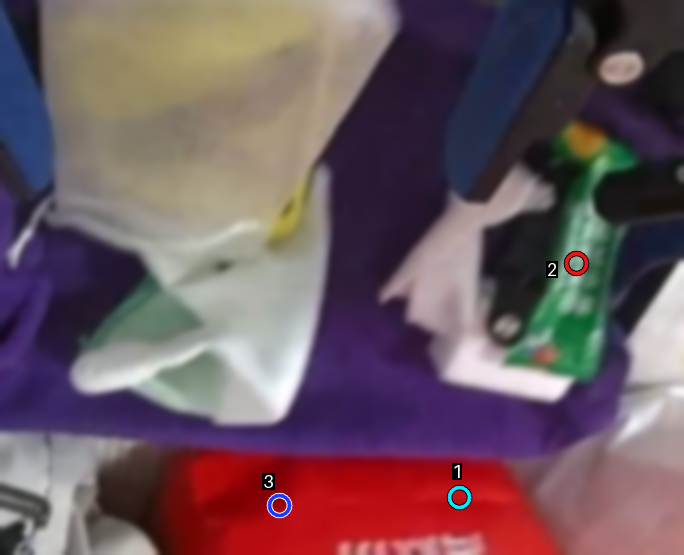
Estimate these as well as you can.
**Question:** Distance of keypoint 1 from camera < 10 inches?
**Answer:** no

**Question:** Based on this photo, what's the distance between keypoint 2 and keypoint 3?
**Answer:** about 7.5 inches

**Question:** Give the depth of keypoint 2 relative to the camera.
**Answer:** about 11.5 inches

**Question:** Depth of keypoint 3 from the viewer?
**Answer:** about 11.6 inches

